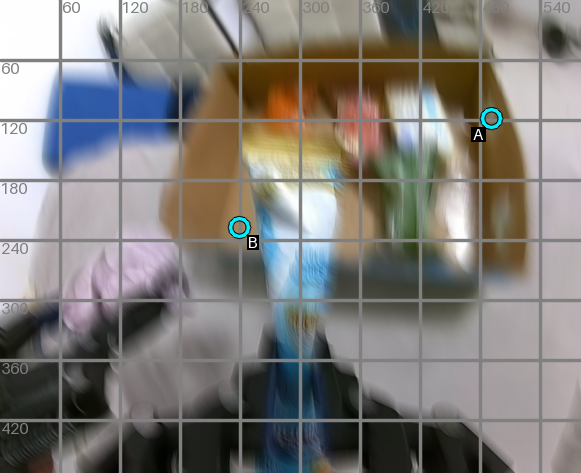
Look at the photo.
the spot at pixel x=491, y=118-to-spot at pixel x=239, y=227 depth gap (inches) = 5.0
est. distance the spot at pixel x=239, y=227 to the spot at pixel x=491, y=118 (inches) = 13.1
